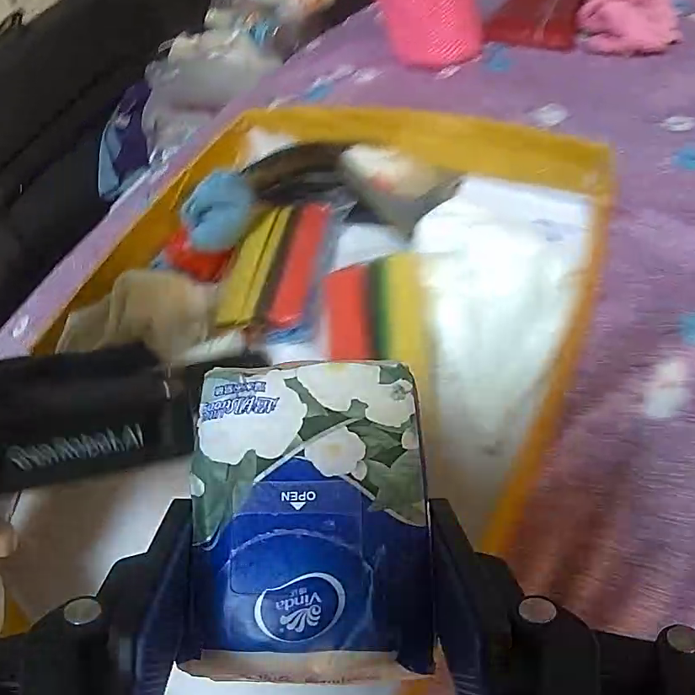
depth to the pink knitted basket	307 mm.
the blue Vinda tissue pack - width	51 mm.
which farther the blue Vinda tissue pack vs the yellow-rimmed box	The yellow-rimmed box.
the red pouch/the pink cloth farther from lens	The red pouch.
